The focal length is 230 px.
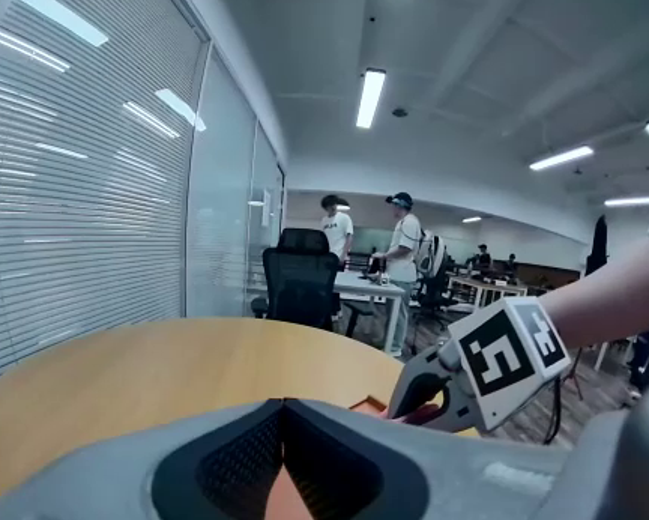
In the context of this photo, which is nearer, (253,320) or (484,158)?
(253,320)

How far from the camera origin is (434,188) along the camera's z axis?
4.554m

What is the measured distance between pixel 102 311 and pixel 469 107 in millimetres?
5264

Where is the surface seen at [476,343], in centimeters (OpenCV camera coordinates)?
(13.1, 6.6, 17.0)

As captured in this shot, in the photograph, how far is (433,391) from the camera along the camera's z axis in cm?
25.0

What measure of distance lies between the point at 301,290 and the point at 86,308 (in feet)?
4.006

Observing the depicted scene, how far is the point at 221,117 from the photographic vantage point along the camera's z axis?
4.940 ft

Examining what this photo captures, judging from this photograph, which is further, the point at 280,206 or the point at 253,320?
the point at 280,206

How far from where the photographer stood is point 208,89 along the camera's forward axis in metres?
1.252

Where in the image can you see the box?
[299,516]

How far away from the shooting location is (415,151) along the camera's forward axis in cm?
439.3

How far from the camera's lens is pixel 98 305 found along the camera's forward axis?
584mm

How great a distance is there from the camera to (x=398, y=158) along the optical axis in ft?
14.583

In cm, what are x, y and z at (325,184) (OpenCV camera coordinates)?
(3.5, -153.9, 456.1)

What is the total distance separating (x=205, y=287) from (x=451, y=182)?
5.022m

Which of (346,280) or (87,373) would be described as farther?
(346,280)

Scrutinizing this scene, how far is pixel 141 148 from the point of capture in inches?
30.50

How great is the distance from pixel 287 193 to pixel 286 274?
359.7cm
